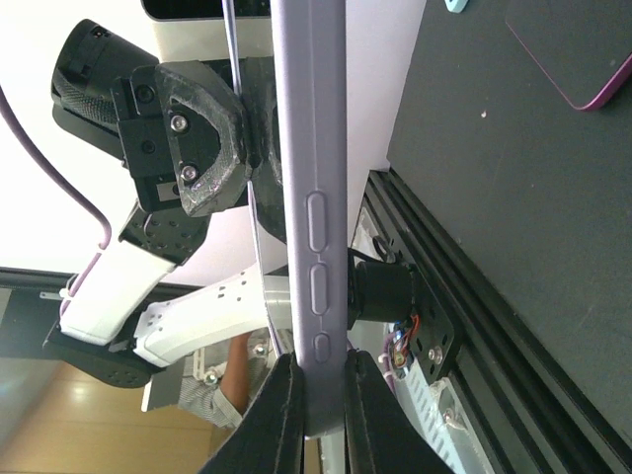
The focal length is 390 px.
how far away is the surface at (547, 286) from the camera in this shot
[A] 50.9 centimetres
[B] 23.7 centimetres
[B] 23.7 centimetres
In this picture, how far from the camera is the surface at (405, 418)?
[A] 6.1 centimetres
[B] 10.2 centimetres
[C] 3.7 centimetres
[A] 6.1 centimetres
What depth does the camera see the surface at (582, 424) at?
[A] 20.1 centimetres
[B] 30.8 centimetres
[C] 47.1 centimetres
[A] 20.1 centimetres
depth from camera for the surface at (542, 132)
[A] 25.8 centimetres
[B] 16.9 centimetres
[A] 25.8 centimetres
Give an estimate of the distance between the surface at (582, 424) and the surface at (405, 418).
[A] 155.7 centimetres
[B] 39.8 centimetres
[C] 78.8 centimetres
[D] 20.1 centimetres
[D] 20.1 centimetres
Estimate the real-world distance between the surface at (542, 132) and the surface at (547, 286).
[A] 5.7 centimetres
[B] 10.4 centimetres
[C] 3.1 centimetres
[B] 10.4 centimetres
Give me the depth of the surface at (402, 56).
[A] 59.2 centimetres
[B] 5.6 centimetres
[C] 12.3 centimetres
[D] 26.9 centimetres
[A] 59.2 centimetres
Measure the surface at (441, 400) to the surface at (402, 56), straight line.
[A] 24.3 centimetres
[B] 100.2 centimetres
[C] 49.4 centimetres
[C] 49.4 centimetres
